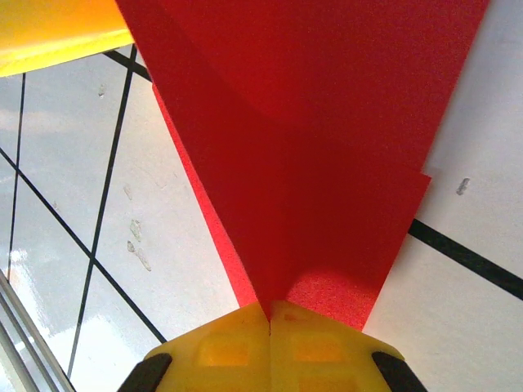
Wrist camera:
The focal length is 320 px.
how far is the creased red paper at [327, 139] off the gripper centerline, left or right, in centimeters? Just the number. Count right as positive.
+1.5
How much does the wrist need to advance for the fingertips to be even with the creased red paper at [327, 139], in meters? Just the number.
0.015
